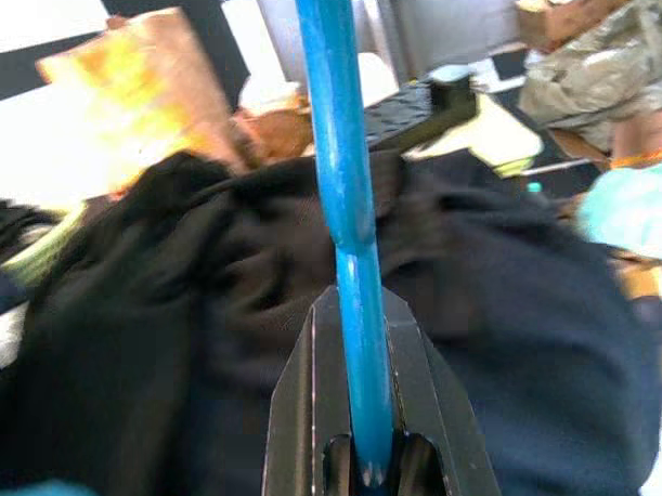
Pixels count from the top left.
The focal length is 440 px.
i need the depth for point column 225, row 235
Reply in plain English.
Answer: Point column 225, row 235 is at a depth of 10.6 inches.
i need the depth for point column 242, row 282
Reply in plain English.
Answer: Point column 242, row 282 is at a depth of 9.6 inches.
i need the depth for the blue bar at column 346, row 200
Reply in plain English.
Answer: The blue bar at column 346, row 200 is at a depth of 2.4 inches.
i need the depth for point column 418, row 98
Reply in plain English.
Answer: Point column 418, row 98 is at a depth of 22.0 inches.
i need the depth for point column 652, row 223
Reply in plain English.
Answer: Point column 652, row 223 is at a depth of 15.3 inches.
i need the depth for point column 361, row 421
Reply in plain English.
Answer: Point column 361, row 421 is at a depth of 2.5 inches.
